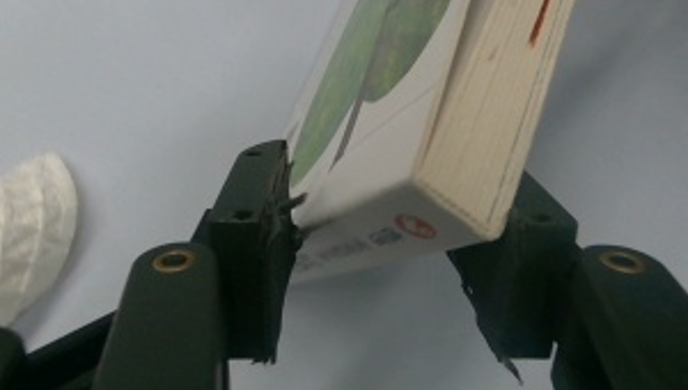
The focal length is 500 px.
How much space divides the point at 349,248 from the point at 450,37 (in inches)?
1.73

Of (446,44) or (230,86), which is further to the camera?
(230,86)

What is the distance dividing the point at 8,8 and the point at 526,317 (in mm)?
284

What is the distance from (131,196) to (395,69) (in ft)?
0.474

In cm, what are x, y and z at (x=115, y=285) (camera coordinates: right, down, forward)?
(-8.5, 3.4, 18.5)

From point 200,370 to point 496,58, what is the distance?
0.061 m

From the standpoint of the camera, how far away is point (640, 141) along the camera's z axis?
0.207m

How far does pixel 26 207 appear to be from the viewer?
7.75 inches

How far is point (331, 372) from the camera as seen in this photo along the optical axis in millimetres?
171

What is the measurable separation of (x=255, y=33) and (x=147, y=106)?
61mm

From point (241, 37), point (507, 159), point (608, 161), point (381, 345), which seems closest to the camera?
point (507, 159)

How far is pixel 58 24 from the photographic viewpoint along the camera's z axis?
0.795 ft

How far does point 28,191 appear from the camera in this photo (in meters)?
0.200

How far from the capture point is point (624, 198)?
19.6 centimetres

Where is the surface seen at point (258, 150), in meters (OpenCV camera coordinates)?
(-0.020, -0.010, 0.113)

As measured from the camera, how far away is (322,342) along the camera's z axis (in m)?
0.175

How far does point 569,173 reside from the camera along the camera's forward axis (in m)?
0.201

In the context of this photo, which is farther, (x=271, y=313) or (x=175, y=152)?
(x=175, y=152)

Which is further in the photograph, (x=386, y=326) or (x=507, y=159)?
(x=386, y=326)

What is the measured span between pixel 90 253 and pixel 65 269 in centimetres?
1.1

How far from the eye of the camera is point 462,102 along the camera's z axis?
0.244 feet

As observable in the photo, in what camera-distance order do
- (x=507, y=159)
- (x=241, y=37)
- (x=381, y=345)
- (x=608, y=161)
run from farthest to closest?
(x=241, y=37)
(x=608, y=161)
(x=381, y=345)
(x=507, y=159)

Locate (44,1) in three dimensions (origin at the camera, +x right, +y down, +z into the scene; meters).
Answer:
(-0.152, -0.099, 0.249)
